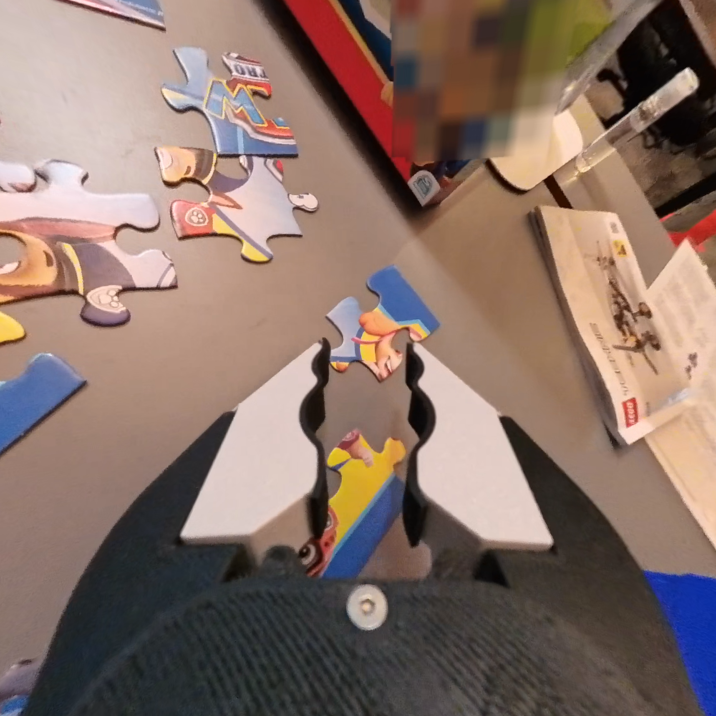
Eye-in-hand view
Looking through the camera, the point at (563,555) is about 6 centimetres away.
Looking through the camera, the open white booklet seen at (645,333) is about 29 centimetres away.
Looking through the camera, the point at (679,249) is about 39 centimetres away.
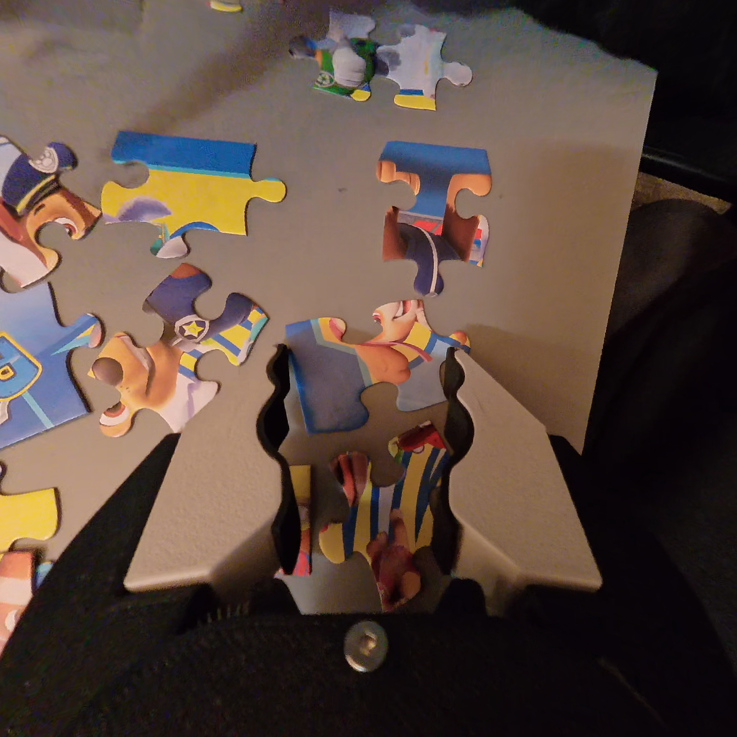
Looking through the camera, the grey table seen at (546,193) is about 18 centimetres away.
Looking through the camera, the point at (27,575) is about 13 centimetres away.
Looking through the camera, the point at (468,617) is about 5 centimetres away.
